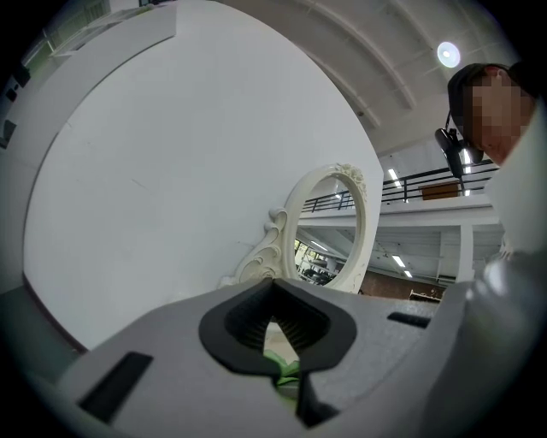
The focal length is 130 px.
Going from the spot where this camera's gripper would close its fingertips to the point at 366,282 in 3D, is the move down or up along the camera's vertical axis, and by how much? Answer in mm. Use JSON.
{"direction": "down", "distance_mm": 3063}

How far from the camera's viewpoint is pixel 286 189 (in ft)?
1.623

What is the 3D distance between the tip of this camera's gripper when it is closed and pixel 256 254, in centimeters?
30.5

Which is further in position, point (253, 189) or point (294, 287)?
point (253, 189)

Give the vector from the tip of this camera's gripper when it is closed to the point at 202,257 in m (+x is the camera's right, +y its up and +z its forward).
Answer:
(-0.228, -0.077, 0.252)

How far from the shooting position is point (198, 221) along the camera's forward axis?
36.2 cm

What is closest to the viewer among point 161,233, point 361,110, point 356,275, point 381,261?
point 161,233

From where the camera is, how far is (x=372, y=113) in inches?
114.96

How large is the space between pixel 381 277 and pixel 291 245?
676.0cm

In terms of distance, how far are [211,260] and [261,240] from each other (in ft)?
0.588

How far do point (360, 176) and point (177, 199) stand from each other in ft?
2.746

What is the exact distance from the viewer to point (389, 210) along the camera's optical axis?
90.80 inches

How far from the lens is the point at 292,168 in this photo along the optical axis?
51.0 centimetres

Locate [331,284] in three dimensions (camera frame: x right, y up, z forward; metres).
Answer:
(0.297, -0.355, 0.577)

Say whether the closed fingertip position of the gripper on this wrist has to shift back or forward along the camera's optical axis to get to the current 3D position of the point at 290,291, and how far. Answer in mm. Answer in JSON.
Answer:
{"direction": "back", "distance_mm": 24}

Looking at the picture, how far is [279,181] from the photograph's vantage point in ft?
1.581

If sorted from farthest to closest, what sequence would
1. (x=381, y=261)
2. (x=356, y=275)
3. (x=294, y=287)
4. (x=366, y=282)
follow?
(x=366, y=282)
(x=381, y=261)
(x=356, y=275)
(x=294, y=287)

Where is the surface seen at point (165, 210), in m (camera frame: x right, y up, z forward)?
(-0.325, 0.014, 0.320)

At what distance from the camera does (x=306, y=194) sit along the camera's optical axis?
480 mm

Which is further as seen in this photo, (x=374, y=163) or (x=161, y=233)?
(x=374, y=163)

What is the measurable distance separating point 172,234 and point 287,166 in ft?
1.567

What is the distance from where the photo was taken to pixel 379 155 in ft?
10.733

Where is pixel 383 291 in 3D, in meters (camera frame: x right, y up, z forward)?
(4.609, -3.183, 3.900)

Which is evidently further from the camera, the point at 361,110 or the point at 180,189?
the point at 361,110

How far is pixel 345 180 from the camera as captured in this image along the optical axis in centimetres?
62.3

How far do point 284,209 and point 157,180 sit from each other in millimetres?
422

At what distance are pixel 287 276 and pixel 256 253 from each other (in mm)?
143
